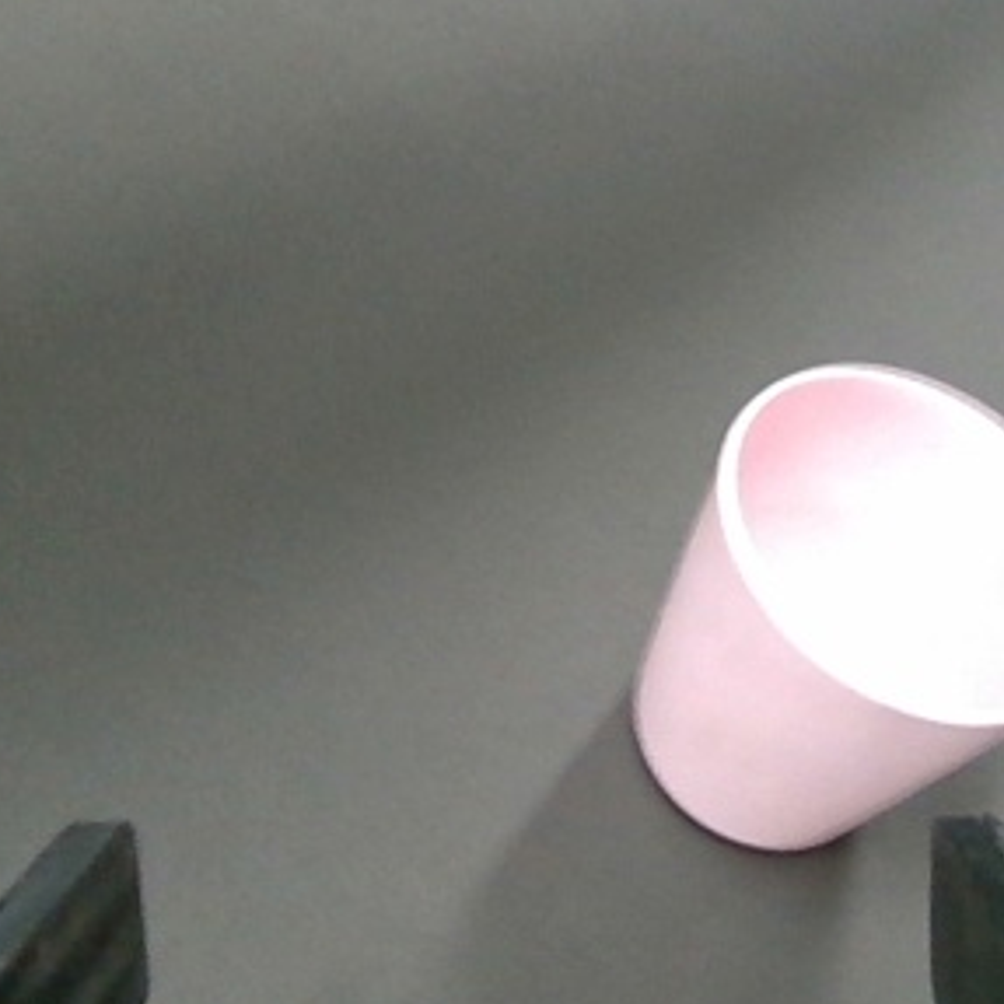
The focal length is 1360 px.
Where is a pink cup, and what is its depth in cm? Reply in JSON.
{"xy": [890, 592], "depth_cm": 28.3}
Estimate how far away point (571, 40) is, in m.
0.456
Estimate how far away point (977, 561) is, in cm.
26.8
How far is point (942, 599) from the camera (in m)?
0.274
